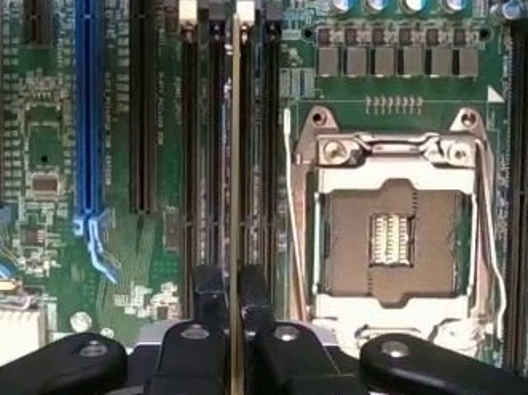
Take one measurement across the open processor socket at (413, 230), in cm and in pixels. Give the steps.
Real span ≈ 7.4 cm
Edges: (297, 230), (492, 230)
Span in the image = 492 − 297 = 195 px
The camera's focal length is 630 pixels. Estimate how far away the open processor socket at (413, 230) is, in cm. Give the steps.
Distance = focal length × real span / span in the image = 630 × 7.4 / 195 = 23.9 cm
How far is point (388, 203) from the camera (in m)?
0.238
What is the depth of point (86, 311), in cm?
24.9
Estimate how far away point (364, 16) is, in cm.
23.7
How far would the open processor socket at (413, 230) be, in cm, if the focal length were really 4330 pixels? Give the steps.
Distance = focal length × real span / span in the image = 4330 × 7.4 / 195 = 164.3 cm
